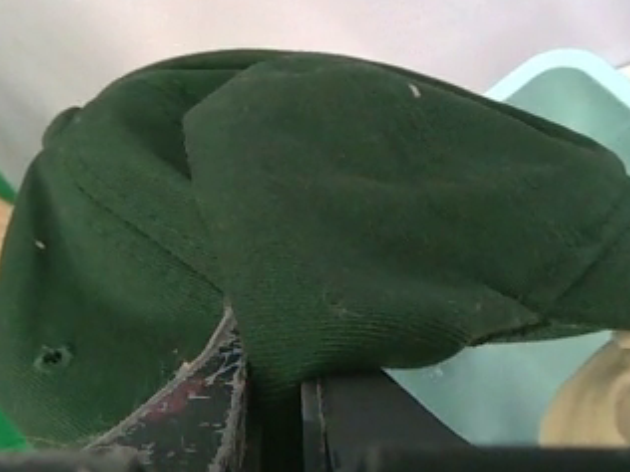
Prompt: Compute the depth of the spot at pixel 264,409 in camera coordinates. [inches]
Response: The camera is 3.7 inches from the spot at pixel 264,409.

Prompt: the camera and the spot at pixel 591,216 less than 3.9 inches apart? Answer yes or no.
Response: No.

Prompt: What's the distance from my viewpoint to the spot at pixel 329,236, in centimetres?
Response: Maybe 11.9 centimetres.

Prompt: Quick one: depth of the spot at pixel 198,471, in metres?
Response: Close to 0.070 metres.

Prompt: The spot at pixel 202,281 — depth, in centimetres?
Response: 14.1 centimetres or so.

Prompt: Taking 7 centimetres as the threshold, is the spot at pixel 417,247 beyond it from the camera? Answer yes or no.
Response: Yes.

